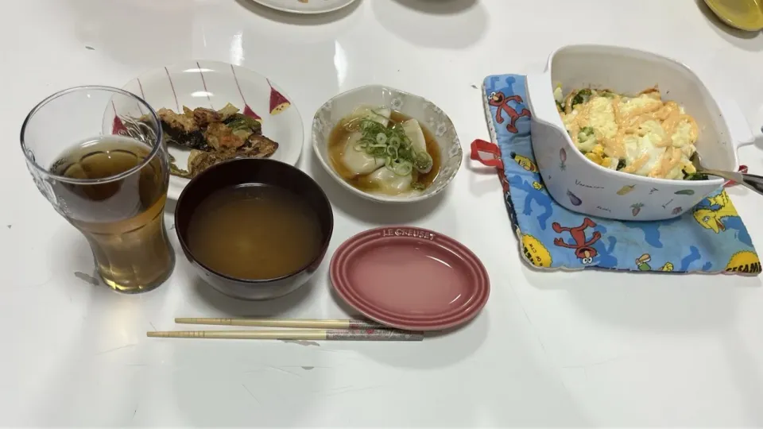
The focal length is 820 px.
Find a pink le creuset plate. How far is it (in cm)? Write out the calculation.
Position in the image: (409, 277)
Edge pixels: (331, 263), (489, 293)
Span in the image = sqrt((489 - 331)**2 + (293 - 263)**2) = 161 px
True span ~ 12.8 cm
Depth = focal length * true span / span in the image = 820 * 12.8 / 161 = 65.2 cm
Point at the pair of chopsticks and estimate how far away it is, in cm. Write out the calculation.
Position in the image: (292, 334)
Edge pixels: (146, 334), (423, 334)
Span in the image = 423 - 146 = 277 px
True span ~ 21.0 cm
Depth = focal length * true span / span in the image = 820 * 21.0 / 277 = 62.2 cm
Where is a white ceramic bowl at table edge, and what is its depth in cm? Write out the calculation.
Position in the image: (619, 185)
Edge pixels: (532, 112), (737, 158)
Span in the image = sqrt((737 - 532)**2 + (158 - 112)**2) = 210 px
True span ~ 18.4 cm
Depth = focal length * true span / span in the image = 820 * 18.4 / 210 = 71.8 cm
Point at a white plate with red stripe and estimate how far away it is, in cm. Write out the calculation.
Position in the image: (216, 97)
Edge pixels: (127, 83), (300, 124)
Span in the image = sqrt((300 - 127)**2 + (124 - 83)**2) = 178 px
True span ~ 15.9 cm
Depth = focal length * true span / span in the image = 820 * 15.9 / 178 = 73.2 cm
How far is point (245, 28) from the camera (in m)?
0.817
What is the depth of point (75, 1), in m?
0.796
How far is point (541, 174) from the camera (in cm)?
73.7
